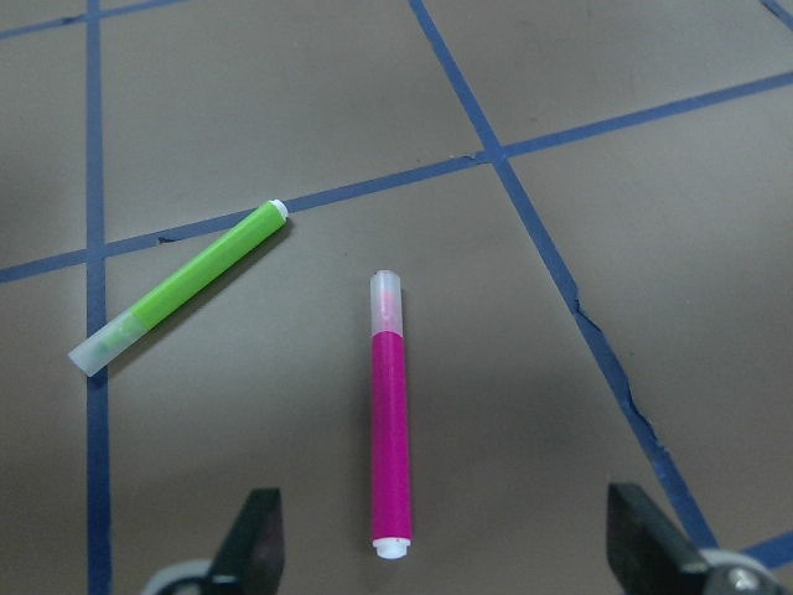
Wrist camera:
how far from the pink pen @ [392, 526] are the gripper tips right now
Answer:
My estimate: 78 mm.
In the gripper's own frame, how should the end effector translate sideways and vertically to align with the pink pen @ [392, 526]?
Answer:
You'd move 15 mm left and 41 mm down.
